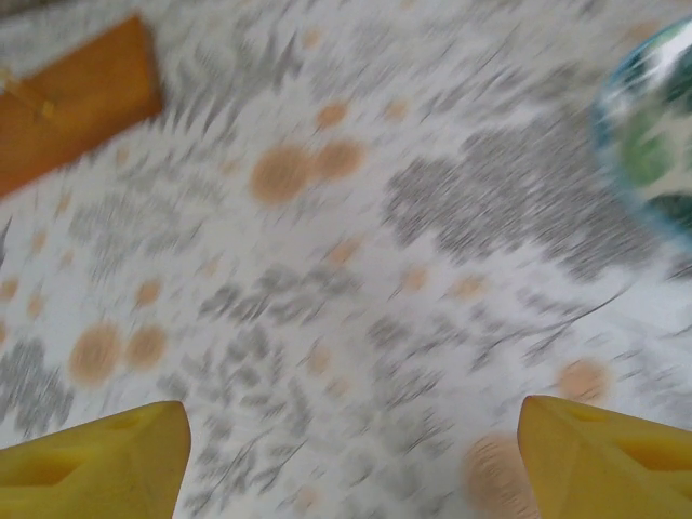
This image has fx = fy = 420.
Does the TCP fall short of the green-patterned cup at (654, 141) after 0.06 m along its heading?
Yes.

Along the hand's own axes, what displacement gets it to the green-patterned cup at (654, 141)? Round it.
Move 15 cm to the right, 4 cm up and 14 cm forward.

